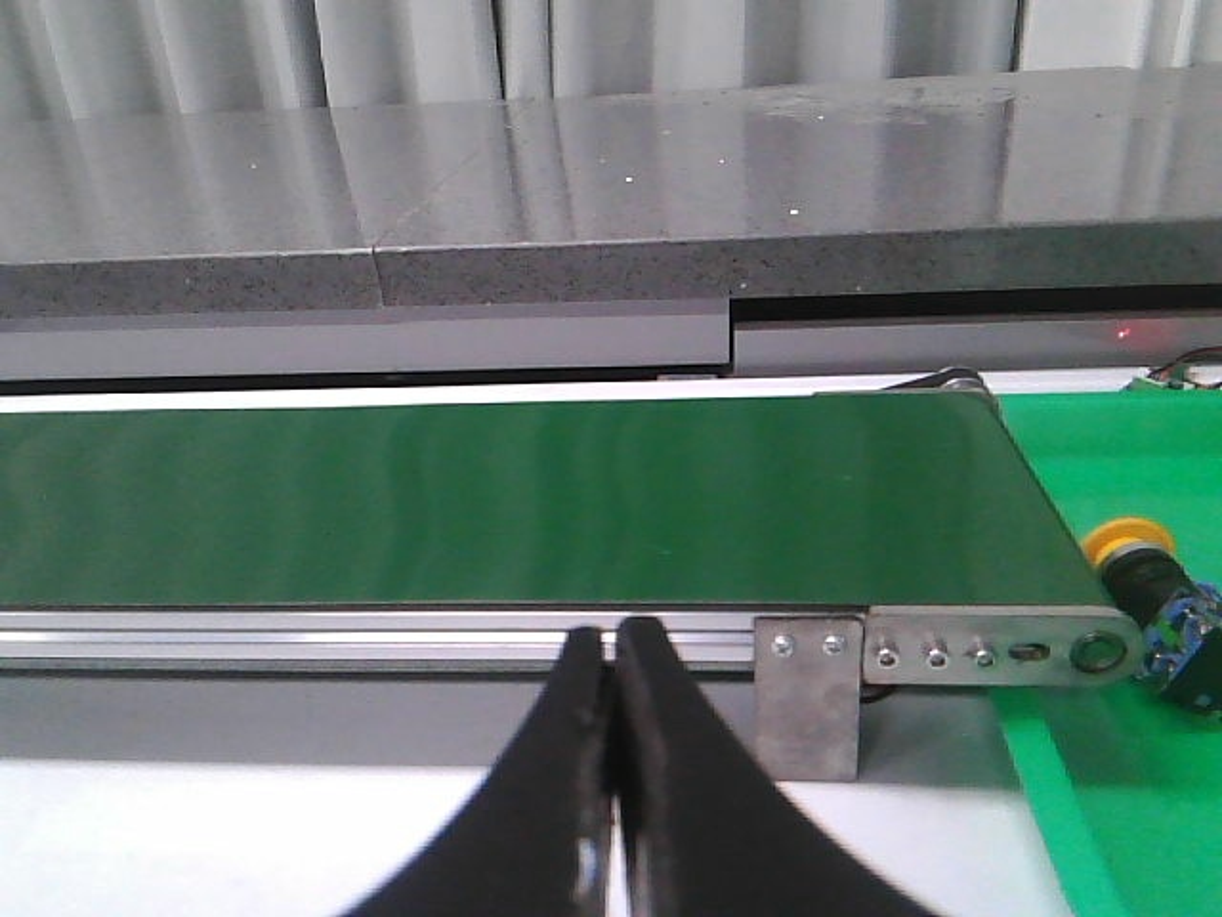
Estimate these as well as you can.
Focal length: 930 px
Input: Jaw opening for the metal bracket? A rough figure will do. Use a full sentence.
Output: The estimated width of the metal bracket is 3 cm.
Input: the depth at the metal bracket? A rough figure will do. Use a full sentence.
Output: The metal bracket appears at a camera distance of 28 cm.
